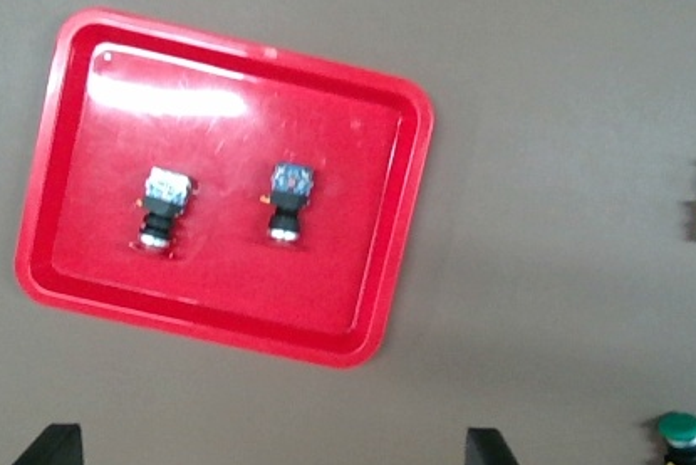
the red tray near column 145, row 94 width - 33.3 cm.
